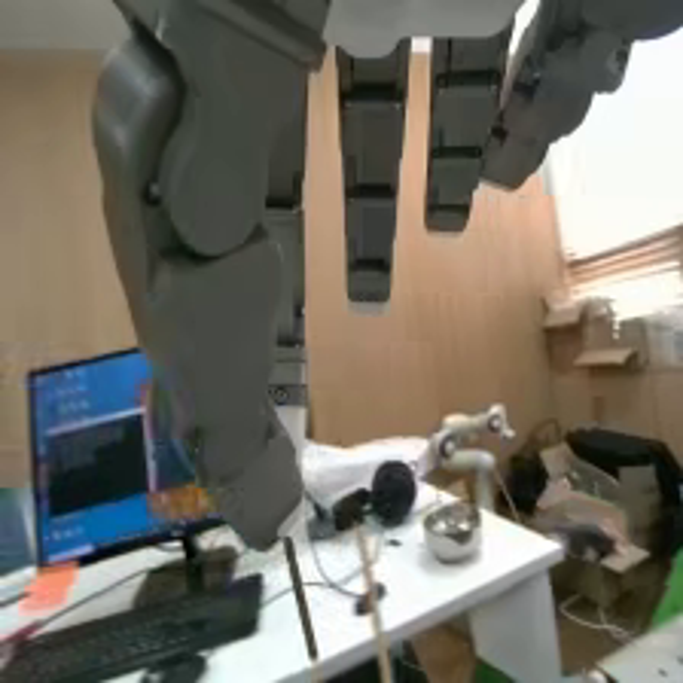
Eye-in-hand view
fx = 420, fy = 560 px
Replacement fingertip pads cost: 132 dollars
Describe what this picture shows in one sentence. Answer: A dark grey robotic hand hangs over a white desk with a computer screen, a keyboard and a shiny metal bowl, with cardboard boxes and wood-coloured walls behind.
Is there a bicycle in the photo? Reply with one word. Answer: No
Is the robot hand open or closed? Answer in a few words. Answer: It looks open.
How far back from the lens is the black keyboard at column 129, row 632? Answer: 0.73 m
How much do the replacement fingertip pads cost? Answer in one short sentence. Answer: They cost 132 dollars.
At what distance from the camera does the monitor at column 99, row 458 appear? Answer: 0.89 m
